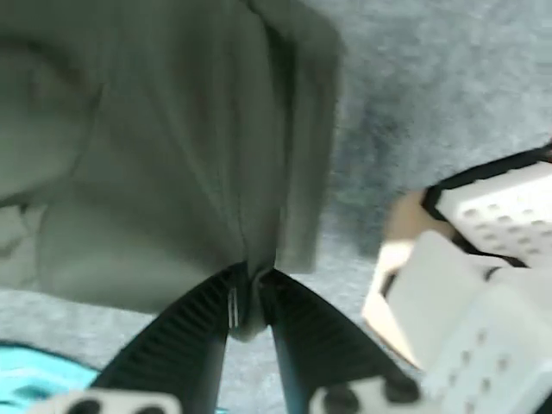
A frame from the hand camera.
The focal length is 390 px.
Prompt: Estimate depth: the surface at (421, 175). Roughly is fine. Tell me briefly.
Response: The camera is 19 centimeters from the surface at (421, 175).

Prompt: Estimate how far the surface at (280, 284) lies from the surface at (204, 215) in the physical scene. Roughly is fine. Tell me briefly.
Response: About 5 centimeters, straight-line.

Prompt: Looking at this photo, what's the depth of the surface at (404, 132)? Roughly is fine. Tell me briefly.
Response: The camera is 17 centimeters from the surface at (404, 132).

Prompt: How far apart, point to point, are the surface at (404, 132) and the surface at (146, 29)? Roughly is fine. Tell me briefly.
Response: Best guess: 11 centimeters.

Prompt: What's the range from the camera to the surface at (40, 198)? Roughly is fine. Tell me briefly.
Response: The surface at (40, 198) sits about 14 centimeters away.

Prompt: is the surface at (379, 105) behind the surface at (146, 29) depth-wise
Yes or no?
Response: yes

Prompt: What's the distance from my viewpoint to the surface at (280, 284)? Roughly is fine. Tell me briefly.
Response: It's roughly 12 centimeters from the lens.

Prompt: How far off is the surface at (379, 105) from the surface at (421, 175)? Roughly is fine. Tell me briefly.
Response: I'd say 4 centimeters.

